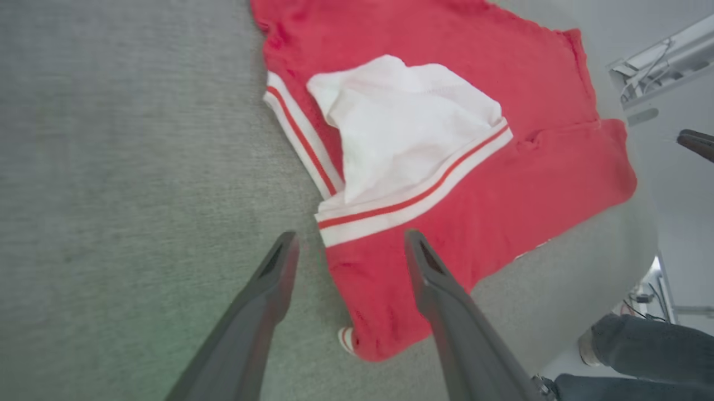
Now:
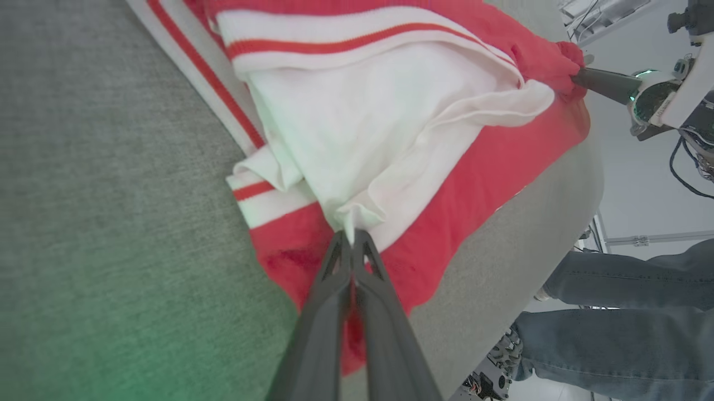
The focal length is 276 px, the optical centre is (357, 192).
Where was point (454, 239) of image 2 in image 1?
[476, 277]
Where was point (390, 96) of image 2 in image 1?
[423, 154]
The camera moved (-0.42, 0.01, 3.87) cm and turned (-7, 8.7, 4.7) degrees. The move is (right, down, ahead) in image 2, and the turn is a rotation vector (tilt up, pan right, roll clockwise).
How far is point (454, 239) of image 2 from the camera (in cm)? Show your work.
Same point in image 1: (476, 277)
Lens distortion: small
Without the rotation = (476, 277) rotated by (7, -8.7, -4.7) degrees = (431, 230)
Disparity in x = 431 - 454 = -23 px
Pixels from centre = 431 - 357 = 74 px
Depth = (focal length * move right - pixels from centre * move ahead) / disparity = (276 * (-0.42) - 74 * 3.87) / (-23) = (-115.92 - 286.38) / (-23) = -402.3 / (-23) = 17.5 cm
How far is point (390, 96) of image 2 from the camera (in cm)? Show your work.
Same point in image 1: (423, 154)
Lens distortion: small
Without the rotation = (423, 154) rotated by (7, -8.7, -4.7) degrees = (376, 117)
Disparity in y = 117 - 96 = 21 px
Pixels from centre = 117 - 192 = -75 px
Depth = (focal length * move down - pixels from centre * move ahead) / disparity = (276 * 0.01 - (-75) * 3.87) / 21 = (2.76 - (-290.25)) / 21 = 293.01 / 21 = 14.0 cm
